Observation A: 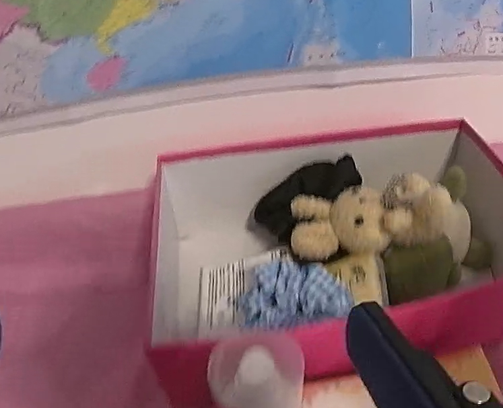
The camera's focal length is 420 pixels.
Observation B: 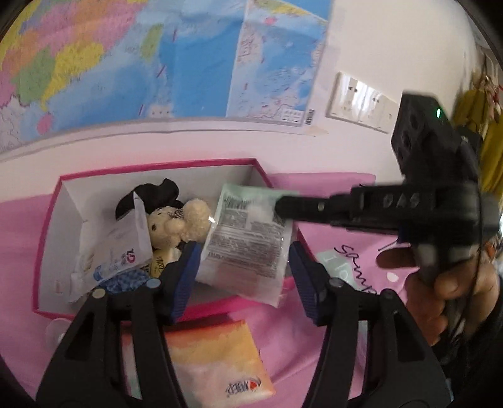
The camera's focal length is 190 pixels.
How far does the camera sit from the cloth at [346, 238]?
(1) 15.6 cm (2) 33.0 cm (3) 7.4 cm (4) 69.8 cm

2

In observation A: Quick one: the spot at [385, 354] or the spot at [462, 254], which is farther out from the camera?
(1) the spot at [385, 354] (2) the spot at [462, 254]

2

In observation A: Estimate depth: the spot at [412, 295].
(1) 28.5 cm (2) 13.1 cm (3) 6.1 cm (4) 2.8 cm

1

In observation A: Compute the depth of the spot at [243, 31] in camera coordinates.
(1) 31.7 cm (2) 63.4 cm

1

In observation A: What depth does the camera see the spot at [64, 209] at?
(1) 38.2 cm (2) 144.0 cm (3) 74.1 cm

1

